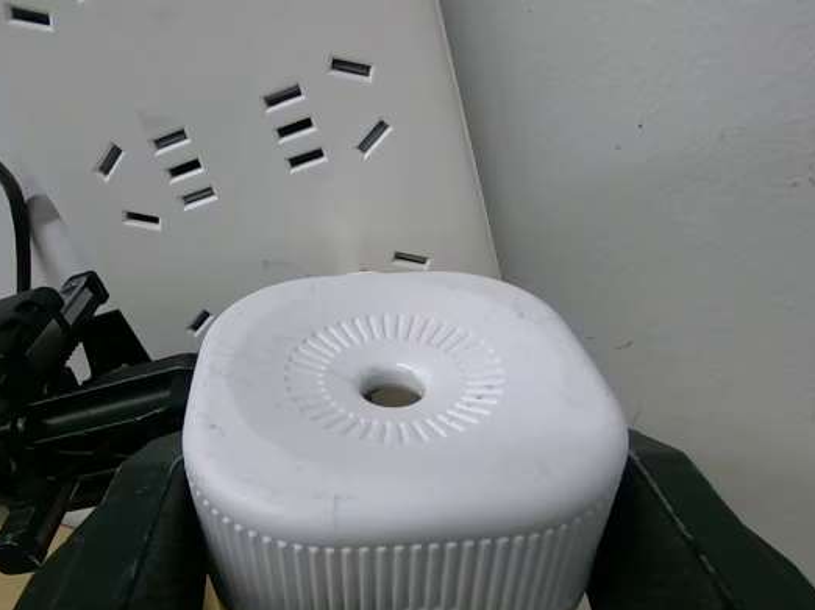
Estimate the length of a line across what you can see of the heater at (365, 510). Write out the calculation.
Actual span ≈ 4.9 cm
Edge pixels: (195, 510), (611, 510)
Span in pixels = 611 - 195 = 416 px
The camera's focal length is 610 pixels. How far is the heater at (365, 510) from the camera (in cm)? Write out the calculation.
Distance from the camera = focal length × actual span / span in pixels = 610 × 4.9 / 416 = 7.2 cm
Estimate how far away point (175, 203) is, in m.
0.135
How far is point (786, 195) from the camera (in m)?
0.132
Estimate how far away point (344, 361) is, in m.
0.089
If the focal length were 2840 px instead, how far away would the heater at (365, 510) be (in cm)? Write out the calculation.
Distance from the camera = focal length × actual span / span in pixels = 2840 × 4.9 / 416 = 33.5 cm
